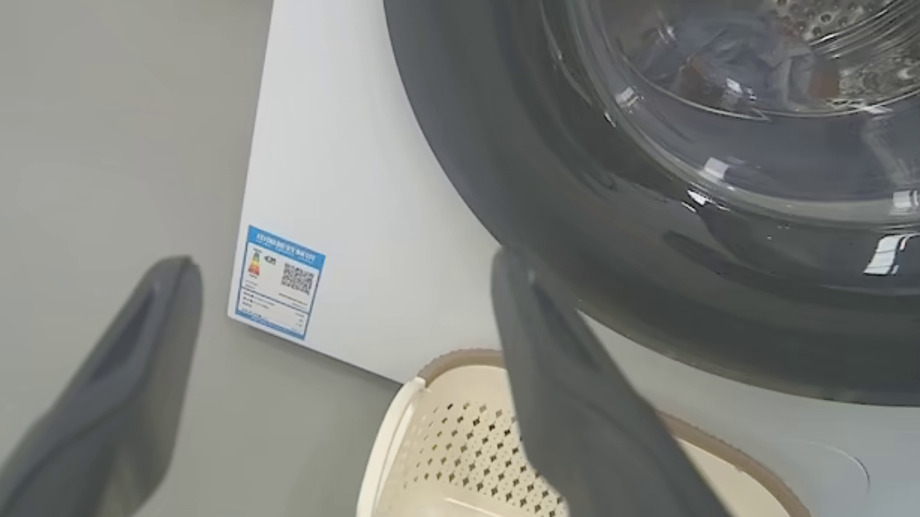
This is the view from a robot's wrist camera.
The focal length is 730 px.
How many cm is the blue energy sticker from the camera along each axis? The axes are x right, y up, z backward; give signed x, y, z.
(-8.0, -5.8, -60.8)

